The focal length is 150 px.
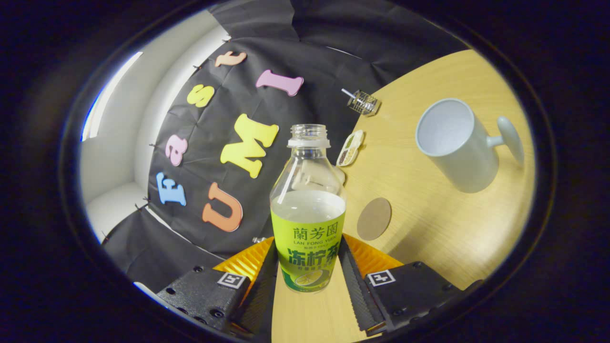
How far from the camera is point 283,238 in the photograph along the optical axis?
0.11 metres

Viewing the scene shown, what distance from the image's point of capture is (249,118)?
0.79 meters

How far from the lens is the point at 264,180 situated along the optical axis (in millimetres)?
830

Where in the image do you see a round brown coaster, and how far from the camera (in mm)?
(373,217), 299 mm

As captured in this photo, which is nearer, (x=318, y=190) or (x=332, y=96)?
(x=318, y=190)

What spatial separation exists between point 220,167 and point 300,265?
900mm

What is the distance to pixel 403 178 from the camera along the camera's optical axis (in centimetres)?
26.9

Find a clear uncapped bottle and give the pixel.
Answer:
[307, 209]

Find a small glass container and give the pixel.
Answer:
(363, 102)

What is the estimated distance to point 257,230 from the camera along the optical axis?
84.2cm

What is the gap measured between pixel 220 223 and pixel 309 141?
1.02 m

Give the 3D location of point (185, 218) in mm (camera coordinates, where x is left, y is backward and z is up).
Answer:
(943, -823, -382)

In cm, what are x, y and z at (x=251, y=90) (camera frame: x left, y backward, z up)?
(35.2, -75.6, 58.9)

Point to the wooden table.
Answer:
[428,247]

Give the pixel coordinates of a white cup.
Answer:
(452,147)

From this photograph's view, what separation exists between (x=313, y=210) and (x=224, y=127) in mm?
934

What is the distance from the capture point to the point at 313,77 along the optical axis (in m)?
0.73

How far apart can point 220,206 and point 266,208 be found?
315mm

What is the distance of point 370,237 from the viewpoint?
26.8 centimetres

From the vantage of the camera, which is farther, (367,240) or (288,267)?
(367,240)

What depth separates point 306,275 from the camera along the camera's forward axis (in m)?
0.11

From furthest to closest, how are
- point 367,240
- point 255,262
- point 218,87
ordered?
point 218,87, point 367,240, point 255,262
